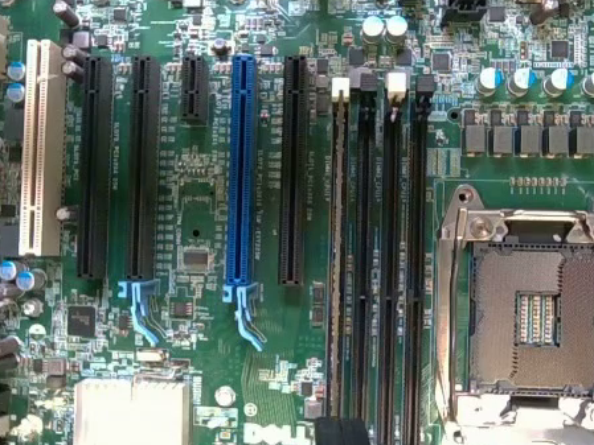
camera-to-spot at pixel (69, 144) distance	218 millimetres
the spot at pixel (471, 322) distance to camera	201 millimetres
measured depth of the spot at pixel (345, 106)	203 millimetres
